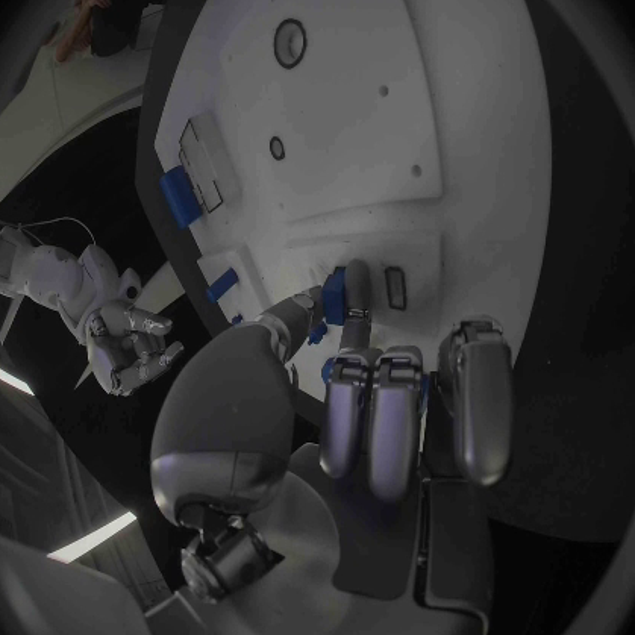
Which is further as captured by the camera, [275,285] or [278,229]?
[275,285]

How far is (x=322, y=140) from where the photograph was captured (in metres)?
0.096

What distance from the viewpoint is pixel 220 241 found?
0.244 metres

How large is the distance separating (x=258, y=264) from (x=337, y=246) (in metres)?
0.116

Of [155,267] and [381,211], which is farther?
[155,267]

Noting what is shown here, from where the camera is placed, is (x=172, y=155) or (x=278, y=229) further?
(x=172, y=155)

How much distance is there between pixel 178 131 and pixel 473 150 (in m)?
0.282

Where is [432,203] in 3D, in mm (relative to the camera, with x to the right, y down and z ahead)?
(57, -46, 88)

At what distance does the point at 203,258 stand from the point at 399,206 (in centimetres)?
28.2

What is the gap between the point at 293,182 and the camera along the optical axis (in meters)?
0.123

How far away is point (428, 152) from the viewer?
0.070 m

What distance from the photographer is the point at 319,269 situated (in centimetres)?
15.1

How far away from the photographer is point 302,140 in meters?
0.102

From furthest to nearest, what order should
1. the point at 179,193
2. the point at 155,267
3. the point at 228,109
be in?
the point at 155,267 > the point at 179,193 > the point at 228,109

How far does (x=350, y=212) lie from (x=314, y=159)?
3.3 centimetres

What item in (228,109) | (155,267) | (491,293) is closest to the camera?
(491,293)

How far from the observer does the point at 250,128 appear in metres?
0.116

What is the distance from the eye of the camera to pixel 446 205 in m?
0.084

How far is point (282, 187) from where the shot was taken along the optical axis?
130mm

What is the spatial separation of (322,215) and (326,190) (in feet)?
0.074

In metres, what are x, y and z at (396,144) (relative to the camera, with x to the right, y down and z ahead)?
(0.035, -0.062, 0.077)

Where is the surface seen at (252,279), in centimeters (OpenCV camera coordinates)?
(-7.2, -3.4, 22.3)

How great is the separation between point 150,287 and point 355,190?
1630mm
